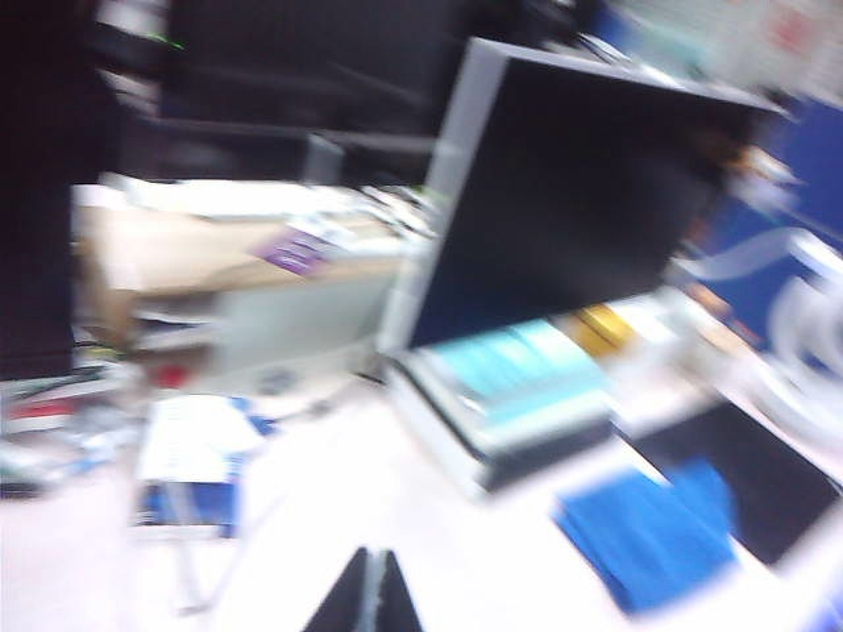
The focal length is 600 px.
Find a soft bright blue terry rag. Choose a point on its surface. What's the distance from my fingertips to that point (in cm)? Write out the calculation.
Where the fingertips would meet: at (374, 557), depth: about 9.5 cm
Soft bright blue terry rag: at (653, 539), depth: about 73.6 cm
Ahead = object depth - fingertip depth = 73.6 - 9.5 = 64.1 cm
Right of the fingertips: about 28.0 cm
Down from the fingertips: about 23.3 cm
Distance = sqrt(ahead^2 + right^2 + down^2) = sqrt(64.1^2 + 28.0^2 + 23.3^2) = 73.7 cm
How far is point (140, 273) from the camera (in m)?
0.707
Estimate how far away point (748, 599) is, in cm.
72.9
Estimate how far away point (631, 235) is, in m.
0.779
